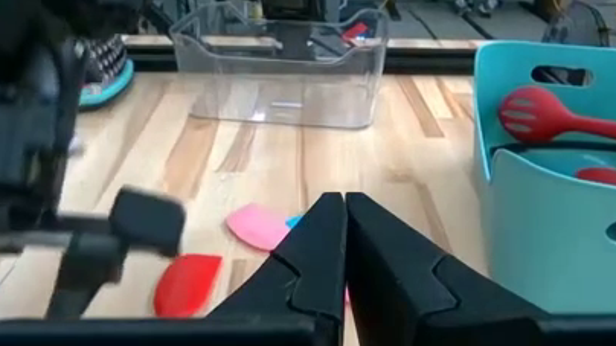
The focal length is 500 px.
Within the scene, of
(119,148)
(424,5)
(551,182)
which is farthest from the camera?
(424,5)

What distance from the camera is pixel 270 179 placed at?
0.486m

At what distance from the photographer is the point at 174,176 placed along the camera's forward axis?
1.603 feet

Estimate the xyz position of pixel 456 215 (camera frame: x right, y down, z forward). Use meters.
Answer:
(0.132, 0.037, 0.444)

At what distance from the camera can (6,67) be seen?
22.3 centimetres

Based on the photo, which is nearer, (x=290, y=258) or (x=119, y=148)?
(x=290, y=258)

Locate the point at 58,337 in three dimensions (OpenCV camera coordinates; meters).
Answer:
(-0.018, 0.012, 0.036)

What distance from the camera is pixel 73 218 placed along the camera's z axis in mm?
251

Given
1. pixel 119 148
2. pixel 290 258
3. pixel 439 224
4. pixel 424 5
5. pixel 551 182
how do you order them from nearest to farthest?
pixel 290 258, pixel 551 182, pixel 439 224, pixel 119 148, pixel 424 5

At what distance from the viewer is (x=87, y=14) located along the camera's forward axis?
0.272 m

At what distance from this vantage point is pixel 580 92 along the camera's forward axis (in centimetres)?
49.2

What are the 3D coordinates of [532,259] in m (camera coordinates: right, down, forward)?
(0.153, 0.058, 0.341)

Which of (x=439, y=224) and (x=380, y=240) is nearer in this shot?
(x=380, y=240)

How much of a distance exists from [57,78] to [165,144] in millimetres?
310

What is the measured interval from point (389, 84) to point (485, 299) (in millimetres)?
657

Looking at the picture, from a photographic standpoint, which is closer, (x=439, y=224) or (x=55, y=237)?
(x=55, y=237)

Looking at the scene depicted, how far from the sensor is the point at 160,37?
0.770 metres

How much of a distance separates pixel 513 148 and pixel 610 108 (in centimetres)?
12.1

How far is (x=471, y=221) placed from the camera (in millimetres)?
438

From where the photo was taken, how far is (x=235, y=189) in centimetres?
47.0

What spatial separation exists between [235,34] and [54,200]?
17.95 inches

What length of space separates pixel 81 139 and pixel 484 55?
437 mm

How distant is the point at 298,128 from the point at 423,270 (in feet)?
1.678
